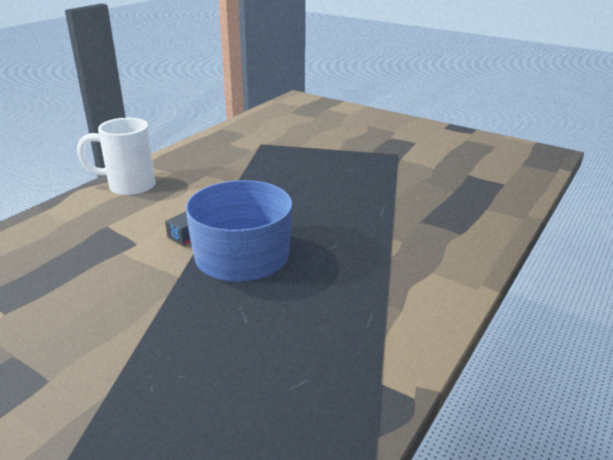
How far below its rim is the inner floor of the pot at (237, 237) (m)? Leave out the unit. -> 0.07
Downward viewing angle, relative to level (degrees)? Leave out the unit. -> 31
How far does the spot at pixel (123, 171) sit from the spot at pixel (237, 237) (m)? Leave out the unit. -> 0.28
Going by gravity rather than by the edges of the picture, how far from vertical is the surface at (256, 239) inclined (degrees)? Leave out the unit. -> 2
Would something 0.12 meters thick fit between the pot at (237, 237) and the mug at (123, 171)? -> yes
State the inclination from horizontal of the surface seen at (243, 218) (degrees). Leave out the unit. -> 86
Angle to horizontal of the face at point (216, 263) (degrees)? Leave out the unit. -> 86
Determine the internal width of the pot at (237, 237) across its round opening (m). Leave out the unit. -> 0.12
